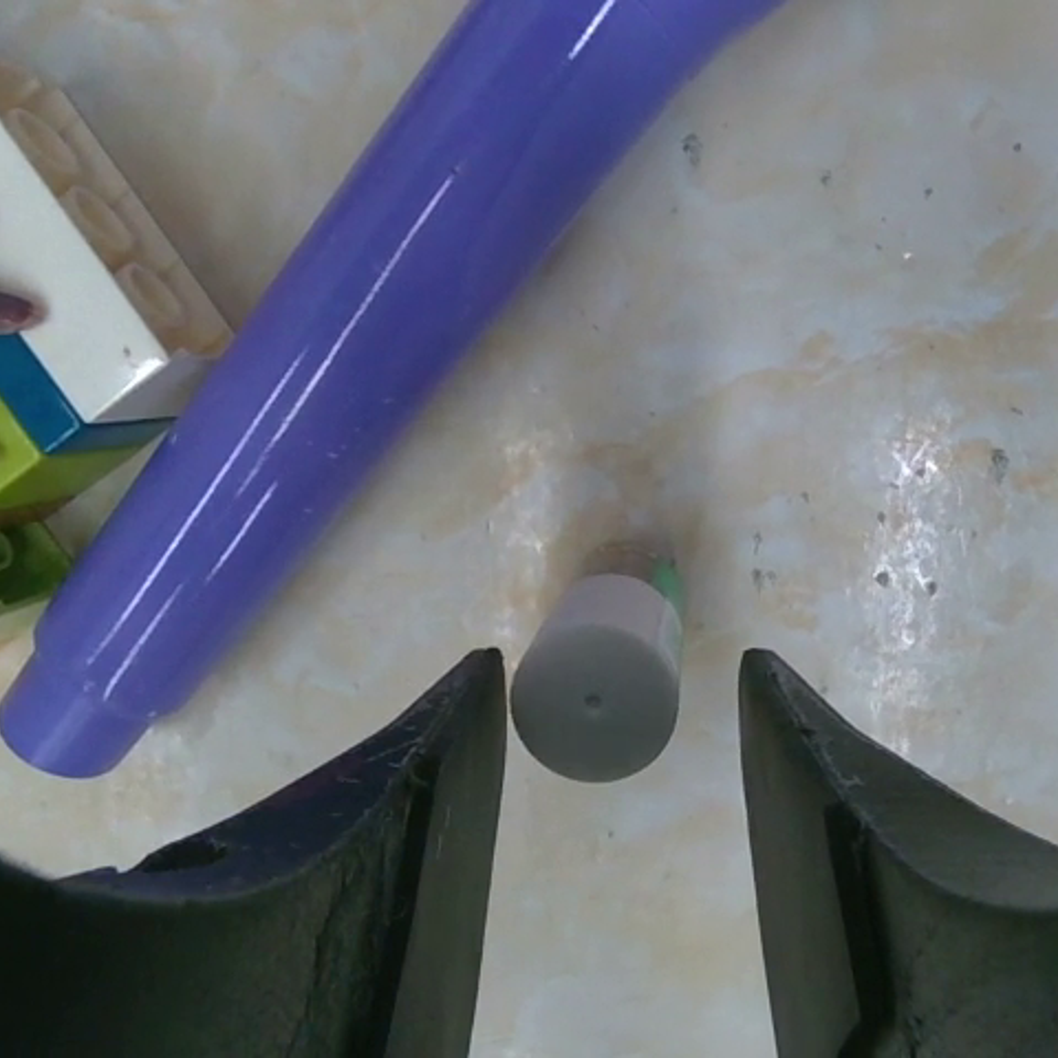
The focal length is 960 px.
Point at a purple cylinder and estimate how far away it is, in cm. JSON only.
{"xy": [554, 76], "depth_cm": 14.4}
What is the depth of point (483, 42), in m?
0.145
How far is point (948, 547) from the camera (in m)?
0.190
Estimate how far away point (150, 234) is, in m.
0.179
